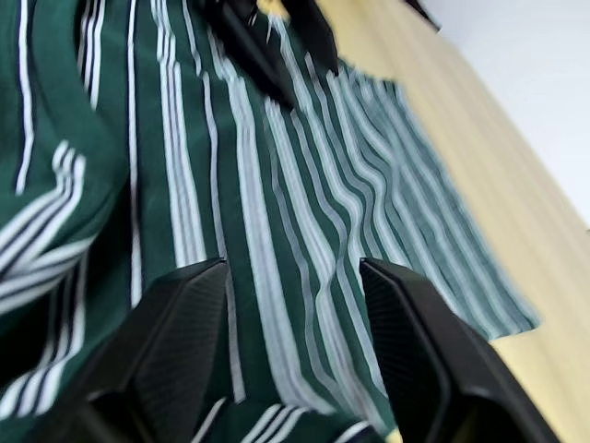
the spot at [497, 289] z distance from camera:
0.246 m
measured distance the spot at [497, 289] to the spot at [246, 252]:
0.233 m
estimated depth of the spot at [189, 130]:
0.148 m
